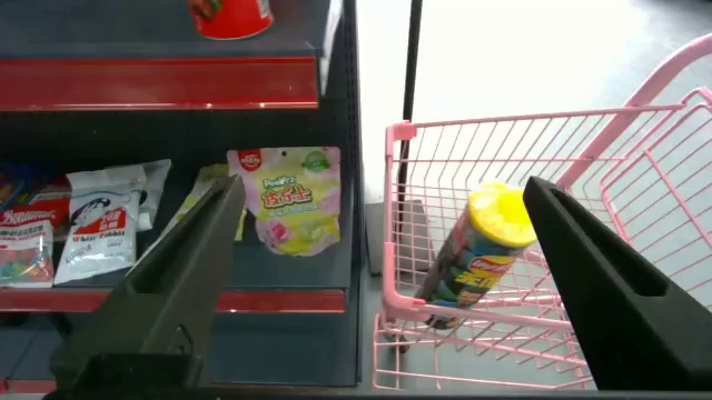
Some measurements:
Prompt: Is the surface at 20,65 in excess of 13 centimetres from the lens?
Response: yes

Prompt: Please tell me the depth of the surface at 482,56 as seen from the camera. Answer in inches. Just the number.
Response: 85.8

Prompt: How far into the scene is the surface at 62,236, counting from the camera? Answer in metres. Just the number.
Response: 0.657

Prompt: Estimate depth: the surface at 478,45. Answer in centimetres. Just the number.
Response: 225.7

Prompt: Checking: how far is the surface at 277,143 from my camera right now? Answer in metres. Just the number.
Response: 0.731

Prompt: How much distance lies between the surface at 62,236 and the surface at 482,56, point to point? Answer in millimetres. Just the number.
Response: 2201

